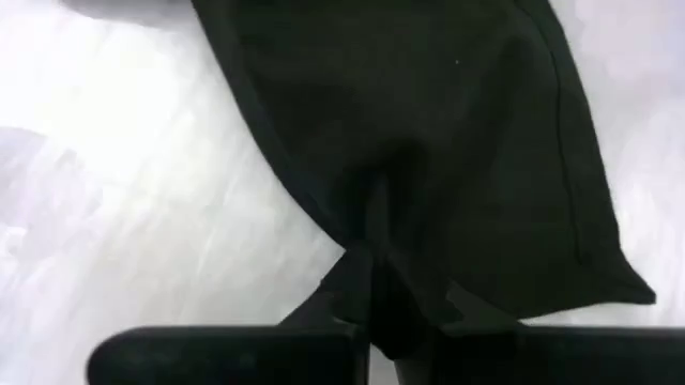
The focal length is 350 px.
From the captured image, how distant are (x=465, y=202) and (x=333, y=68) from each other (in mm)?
75

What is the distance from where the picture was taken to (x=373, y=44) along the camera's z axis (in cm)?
14.3

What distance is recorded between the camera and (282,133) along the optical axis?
0.13 meters

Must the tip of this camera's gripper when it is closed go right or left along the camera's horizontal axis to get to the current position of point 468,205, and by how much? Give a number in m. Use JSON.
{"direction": "right", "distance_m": 0.039}

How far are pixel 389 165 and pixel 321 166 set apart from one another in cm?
2.6

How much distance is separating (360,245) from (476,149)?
7.2cm

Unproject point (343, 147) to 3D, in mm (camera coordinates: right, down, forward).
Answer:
(0, -18, 133)

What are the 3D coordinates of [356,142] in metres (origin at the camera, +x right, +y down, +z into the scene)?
(0.005, -0.020, 0.134)

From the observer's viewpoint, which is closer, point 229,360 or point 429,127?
point 229,360

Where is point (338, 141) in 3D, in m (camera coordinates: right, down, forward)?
(-0.002, -0.020, 0.133)

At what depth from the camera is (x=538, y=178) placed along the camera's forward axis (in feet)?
0.46

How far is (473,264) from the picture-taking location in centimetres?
13.3

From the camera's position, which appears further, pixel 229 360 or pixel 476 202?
pixel 476 202

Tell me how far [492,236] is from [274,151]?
3.55 inches

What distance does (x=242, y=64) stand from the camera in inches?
5.19

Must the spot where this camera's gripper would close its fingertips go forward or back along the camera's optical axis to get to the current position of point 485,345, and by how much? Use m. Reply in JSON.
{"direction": "back", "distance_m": 0.065}

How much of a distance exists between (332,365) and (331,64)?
125 millimetres

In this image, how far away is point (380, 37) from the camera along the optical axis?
0.14 metres

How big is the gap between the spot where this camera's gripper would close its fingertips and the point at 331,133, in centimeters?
5.1

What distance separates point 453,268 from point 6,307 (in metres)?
0.15

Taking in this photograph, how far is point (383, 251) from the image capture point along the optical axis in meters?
0.10

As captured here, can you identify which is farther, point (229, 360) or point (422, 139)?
point (422, 139)

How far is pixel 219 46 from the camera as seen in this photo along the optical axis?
0.13 metres

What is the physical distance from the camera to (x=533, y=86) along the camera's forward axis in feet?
0.47

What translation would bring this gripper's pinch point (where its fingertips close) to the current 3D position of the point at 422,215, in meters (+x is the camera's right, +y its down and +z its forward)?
(0.020, -0.010, 0.026)
